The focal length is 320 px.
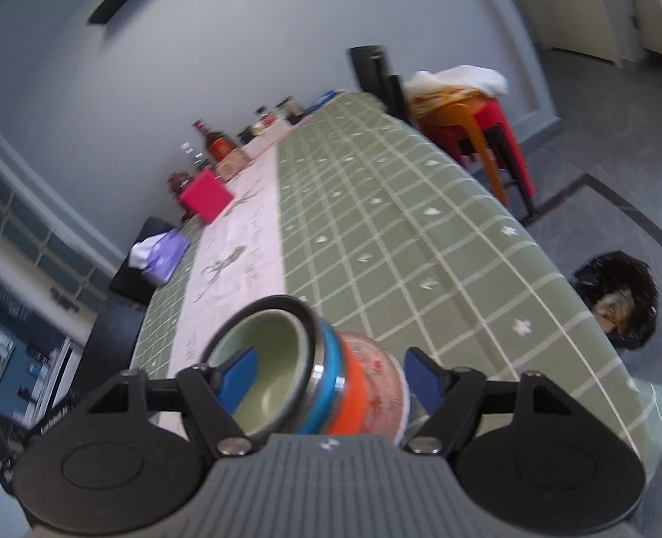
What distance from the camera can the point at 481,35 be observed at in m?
0.995

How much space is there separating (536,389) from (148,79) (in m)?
1.384

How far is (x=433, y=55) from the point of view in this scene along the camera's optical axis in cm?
105.2

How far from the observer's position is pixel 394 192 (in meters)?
0.444

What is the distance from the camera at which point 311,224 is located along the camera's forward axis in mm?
538

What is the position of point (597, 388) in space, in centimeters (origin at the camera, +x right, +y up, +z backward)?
(18.3, -8.1, -15.5)

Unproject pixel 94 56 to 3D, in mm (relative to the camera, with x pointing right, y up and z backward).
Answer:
(-936, 850, -816)

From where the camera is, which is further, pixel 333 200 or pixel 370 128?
pixel 370 128

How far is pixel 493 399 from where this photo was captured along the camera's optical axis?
7.8cm

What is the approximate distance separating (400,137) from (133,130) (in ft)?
3.608

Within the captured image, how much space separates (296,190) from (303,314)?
0.526 meters

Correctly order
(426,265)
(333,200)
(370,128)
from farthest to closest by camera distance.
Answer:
(370,128)
(333,200)
(426,265)

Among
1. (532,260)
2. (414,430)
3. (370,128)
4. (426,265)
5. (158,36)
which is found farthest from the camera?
(158,36)

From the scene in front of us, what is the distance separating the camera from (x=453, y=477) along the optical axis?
4.5 centimetres

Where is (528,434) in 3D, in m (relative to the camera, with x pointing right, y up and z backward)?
(0.042, -0.035, -0.053)

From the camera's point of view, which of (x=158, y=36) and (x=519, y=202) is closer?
(x=158, y=36)

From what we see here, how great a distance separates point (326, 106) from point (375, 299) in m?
0.868

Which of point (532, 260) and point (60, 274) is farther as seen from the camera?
point (60, 274)

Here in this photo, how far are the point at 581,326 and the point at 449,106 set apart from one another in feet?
2.936

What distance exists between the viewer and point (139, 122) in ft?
3.411

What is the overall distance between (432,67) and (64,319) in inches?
99.66

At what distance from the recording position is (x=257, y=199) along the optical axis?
79.2 cm

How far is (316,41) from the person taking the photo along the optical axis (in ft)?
3.221
